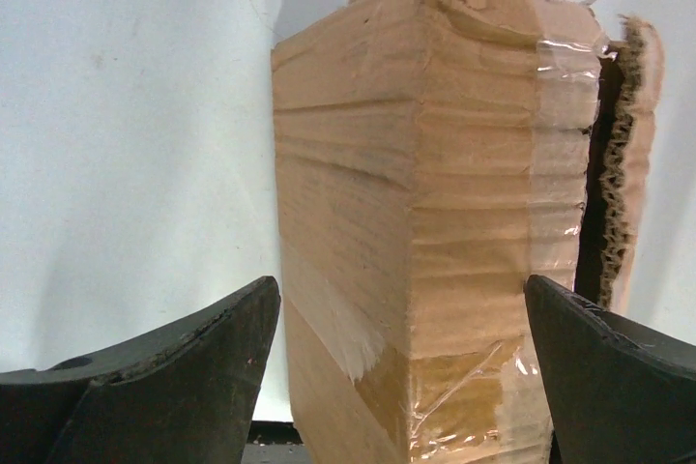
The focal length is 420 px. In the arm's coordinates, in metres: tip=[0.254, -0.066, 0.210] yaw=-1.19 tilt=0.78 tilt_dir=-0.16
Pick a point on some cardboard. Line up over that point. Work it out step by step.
Cardboard: pixel (435, 91)
Going straight down, the gripper lands at: (402, 282)
Offset right in the image: about 0.006 m
Offset up in the image: about 0.066 m
Image right, in the arm's axes = (cos(yaw), sin(yaw)) = (cos(-1.19), sin(-1.19)) = (0.372, -0.928)
Image up, in the arm's axes = (-sin(yaw), cos(yaw)) = (0.928, 0.372)
Move = offset right * image right + offset up * image up = 0.006 * (0.372, -0.928) + 0.066 * (0.928, 0.372) = (0.063, 0.019) m
New position = tip + move = (0.254, -0.066) + (0.063, 0.019) = (0.317, -0.047) m
Distance to move = sqrt(0.063^2 + 0.019^2) = 0.066 m
Lined up before the move (within 0.02 m)? 0.066 >= 0.02, so no
